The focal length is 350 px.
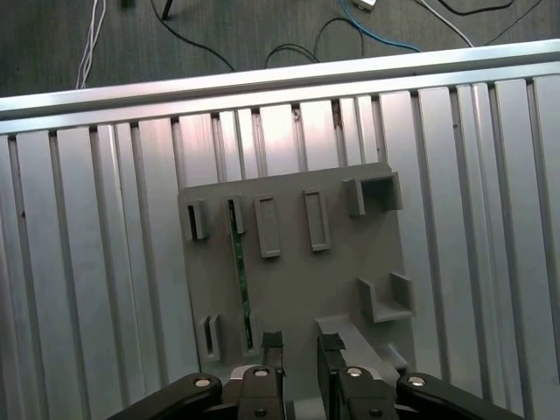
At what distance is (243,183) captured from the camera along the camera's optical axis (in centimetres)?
33.1

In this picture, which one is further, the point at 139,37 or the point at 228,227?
the point at 139,37

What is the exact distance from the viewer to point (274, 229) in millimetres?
323

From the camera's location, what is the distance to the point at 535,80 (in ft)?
1.132

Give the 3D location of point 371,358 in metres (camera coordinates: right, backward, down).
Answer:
(0.062, -0.230, 0.095)

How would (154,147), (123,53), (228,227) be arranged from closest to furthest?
1. (228,227)
2. (154,147)
3. (123,53)

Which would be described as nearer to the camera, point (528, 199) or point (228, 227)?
point (228, 227)

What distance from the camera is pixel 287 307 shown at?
0.332 metres

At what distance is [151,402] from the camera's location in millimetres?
93

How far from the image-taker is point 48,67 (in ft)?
3.791

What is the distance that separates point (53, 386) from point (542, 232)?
1.668 feet

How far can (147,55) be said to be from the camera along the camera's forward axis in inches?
45.41

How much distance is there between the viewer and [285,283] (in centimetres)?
33.2

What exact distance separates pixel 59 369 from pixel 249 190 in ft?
0.839

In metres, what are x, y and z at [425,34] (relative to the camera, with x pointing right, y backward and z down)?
(0.508, -1.185, -0.624)

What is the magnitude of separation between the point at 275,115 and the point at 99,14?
3.815ft

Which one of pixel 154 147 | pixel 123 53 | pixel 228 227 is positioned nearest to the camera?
pixel 228 227

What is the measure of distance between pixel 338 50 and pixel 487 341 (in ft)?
3.527

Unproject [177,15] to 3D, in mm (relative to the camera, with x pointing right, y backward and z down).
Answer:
(-341, -1155, -673)

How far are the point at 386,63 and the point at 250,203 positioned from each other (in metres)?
0.192

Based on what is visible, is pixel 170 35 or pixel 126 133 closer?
pixel 126 133

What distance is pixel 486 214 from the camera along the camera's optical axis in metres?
0.346

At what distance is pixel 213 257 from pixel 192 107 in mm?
148
